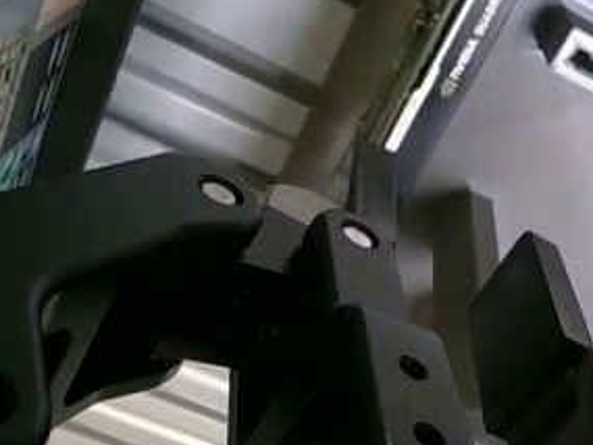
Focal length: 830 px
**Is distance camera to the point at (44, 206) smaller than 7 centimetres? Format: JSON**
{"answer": false}

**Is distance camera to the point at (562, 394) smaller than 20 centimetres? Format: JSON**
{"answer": true}

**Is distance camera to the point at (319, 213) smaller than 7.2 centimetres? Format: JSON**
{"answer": false}

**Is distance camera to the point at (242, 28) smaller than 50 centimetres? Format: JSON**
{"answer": true}

